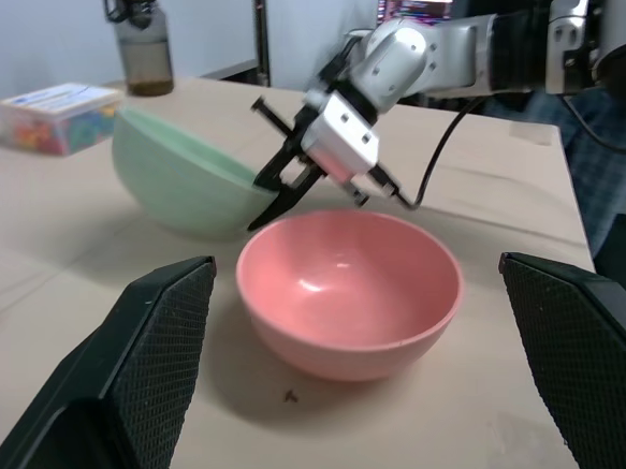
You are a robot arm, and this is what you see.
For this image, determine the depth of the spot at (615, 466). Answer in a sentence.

In this image, the depth of the spot at (615, 466) is roughly 2.5 inches.

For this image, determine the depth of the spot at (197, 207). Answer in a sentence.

In this image, the depth of the spot at (197, 207) is roughly 12.8 inches.

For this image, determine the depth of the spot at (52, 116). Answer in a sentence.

In this image, the depth of the spot at (52, 116) is roughly 21.9 inches.

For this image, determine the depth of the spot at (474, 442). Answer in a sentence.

In this image, the depth of the spot at (474, 442) is roughly 9.4 inches.

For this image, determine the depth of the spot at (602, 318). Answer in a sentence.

In this image, the depth of the spot at (602, 318) is roughly 2.7 inches.

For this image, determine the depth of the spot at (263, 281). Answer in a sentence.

In this image, the depth of the spot at (263, 281) is roughly 11.8 inches.

